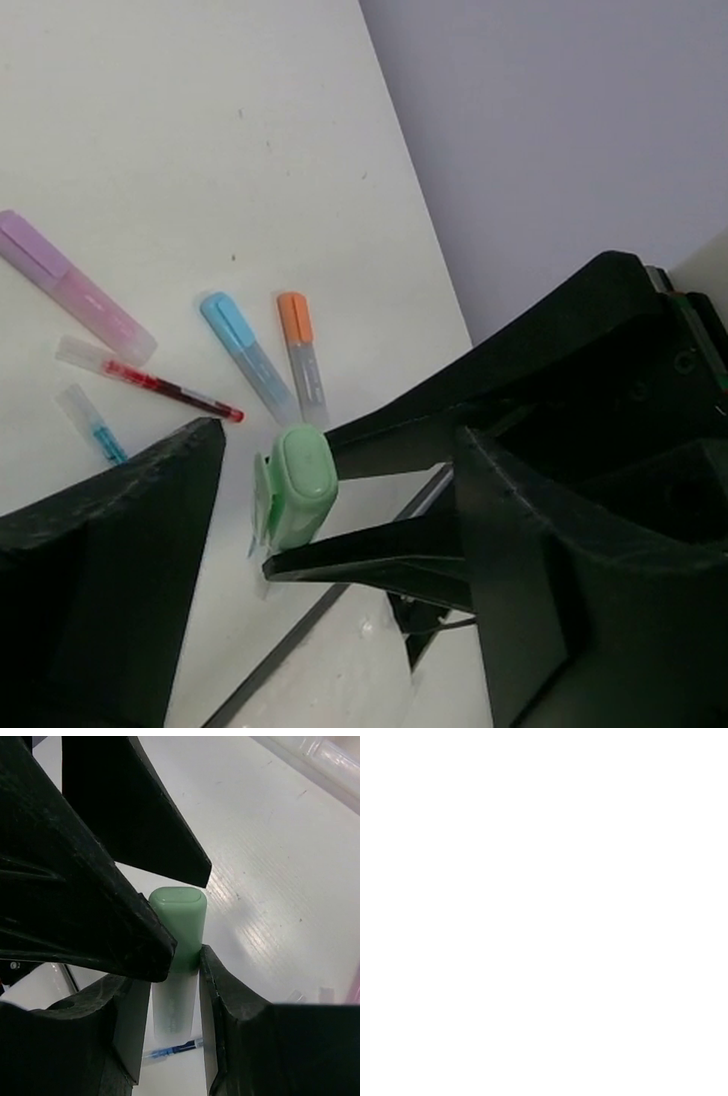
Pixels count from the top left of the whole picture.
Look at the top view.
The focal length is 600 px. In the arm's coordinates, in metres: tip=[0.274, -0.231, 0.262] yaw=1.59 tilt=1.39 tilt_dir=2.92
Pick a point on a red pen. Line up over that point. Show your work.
Red pen: at (161, 387)
Spot straight below the gripper: (329, 437)
Offset right in the image: about 0.101 m, ignoring height (the point only appears left of the landing spot because of the viewpoint)
Offset up in the image: about 0.095 m
Image right, in the arm's axes = (cos(yaw), sin(yaw)) = (cos(1.59), sin(1.59)) = (-0.019, 1.000)
Image up, in the arm's axes = (-sin(yaw), cos(yaw)) = (-1.000, -0.019)
Move = offset right * image right + offset up * image up = 0.101 * (-0.019, 1.000) + 0.095 * (-1.000, -0.019) = (-0.097, 0.099) m
New position = tip + move = (0.274, -0.231) + (-0.097, 0.099) = (0.177, -0.132) m
Length of the move = sqrt((-0.097)^2 + 0.099^2) = 0.139 m
Lined up already (within 0.02 m)? 0.139 >= 0.02, so no
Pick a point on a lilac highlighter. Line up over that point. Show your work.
Lilac highlighter: at (61, 284)
Spot straight below the gripper: (329, 437)
Offset right in the image: about 0.021 m, ignoring height (the point only appears left of the landing spot because of the viewpoint)
Offset up in the image: about 0.135 m
Image right, in the arm's axes = (cos(yaw), sin(yaw)) = (cos(1.59), sin(1.59)) = (-0.019, 1.000)
Image up, in the arm's axes = (-sin(yaw), cos(yaw)) = (-1.000, -0.019)
Move = offset right * image right + offset up * image up = 0.021 * (-0.019, 1.000) + 0.135 * (-1.000, -0.019) = (-0.135, 0.018) m
New position = tip + move = (0.274, -0.231) + (-0.135, 0.018) = (0.139, -0.213) m
Length of the move = sqrt((-0.135)^2 + 0.018^2) = 0.136 m
Lined up already (within 0.02 m)? 0.136 >= 0.02, so no
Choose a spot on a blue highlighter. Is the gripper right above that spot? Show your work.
Blue highlighter: at (244, 352)
Spot straight below the gripper: (329, 437)
Offset right in the image: about 0.163 m, ignoring height (the point only appears left of the landing spot because of the viewpoint)
Offset up in the image: about 0.141 m
Image right, in the arm's axes = (cos(yaw), sin(yaw)) = (cos(1.59), sin(1.59)) = (-0.019, 1.000)
Image up, in the arm's axes = (-sin(yaw), cos(yaw)) = (-1.000, -0.019)
Move = offset right * image right + offset up * image up = 0.163 * (-0.019, 1.000) + 0.141 * (-1.000, -0.019) = (-0.144, 0.160) m
New position = tip + move = (0.274, -0.231) + (-0.144, 0.160) = (0.130, -0.071) m
Length of the move = sqrt((-0.144)^2 + 0.160^2) = 0.215 m
Lined up (within 0.02 m)? 0.215 >= 0.02, so no
